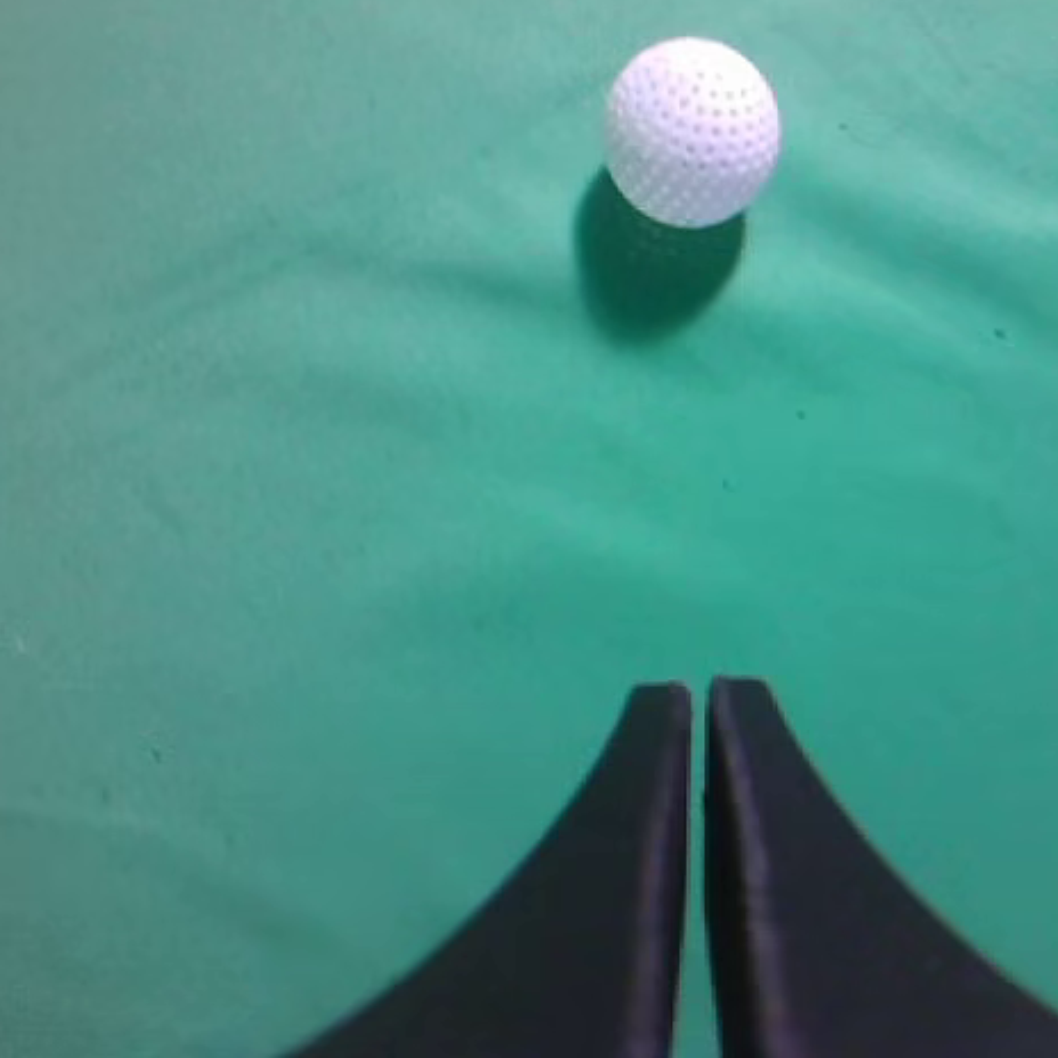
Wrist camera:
[request] I need the width of the ball near (694, 133). Report lengths in cm.
[reply] 3.8
